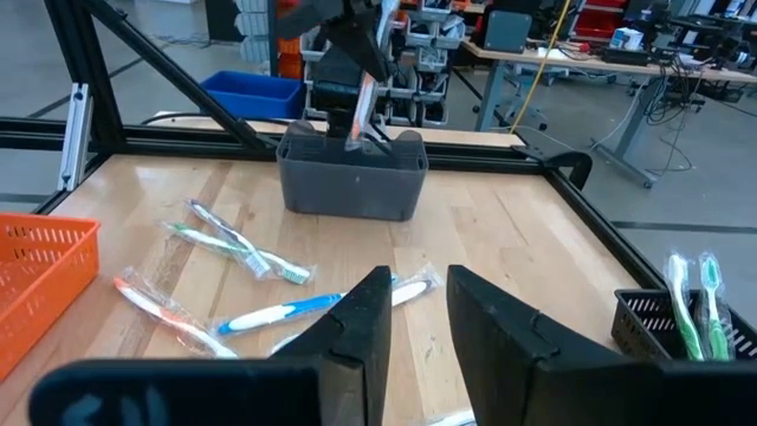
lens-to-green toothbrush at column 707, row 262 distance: 15 inches.
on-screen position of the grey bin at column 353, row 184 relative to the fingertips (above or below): Above.
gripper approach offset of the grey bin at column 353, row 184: 15 inches.
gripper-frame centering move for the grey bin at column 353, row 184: 2 inches left, then 3 inches down.
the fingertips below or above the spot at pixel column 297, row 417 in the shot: Above.
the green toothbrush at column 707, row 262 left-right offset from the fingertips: 13 inches right.
